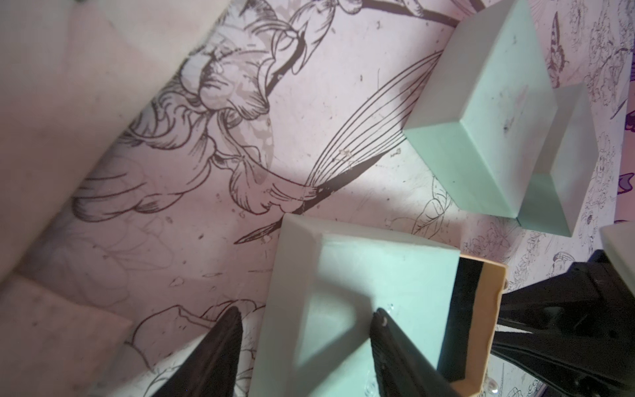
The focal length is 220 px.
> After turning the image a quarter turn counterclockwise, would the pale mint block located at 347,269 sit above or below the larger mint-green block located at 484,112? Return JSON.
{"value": "below"}
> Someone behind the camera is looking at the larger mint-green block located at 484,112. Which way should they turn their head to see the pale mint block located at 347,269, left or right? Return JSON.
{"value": "left"}
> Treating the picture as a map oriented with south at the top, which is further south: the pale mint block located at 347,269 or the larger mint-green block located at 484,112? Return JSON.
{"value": "the larger mint-green block"}
